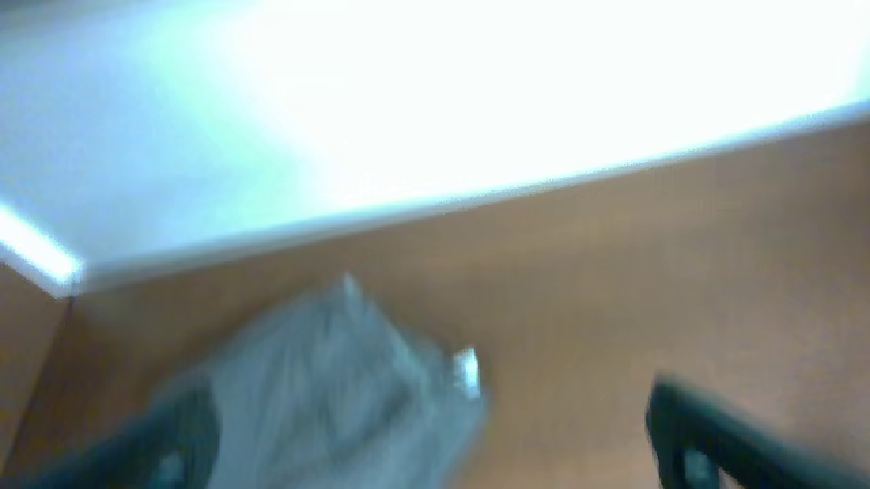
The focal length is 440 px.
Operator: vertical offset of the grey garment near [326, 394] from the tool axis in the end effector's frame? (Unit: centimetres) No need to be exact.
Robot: Down by 26 centimetres.
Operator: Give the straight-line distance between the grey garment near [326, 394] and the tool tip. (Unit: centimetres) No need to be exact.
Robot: 39 centimetres.
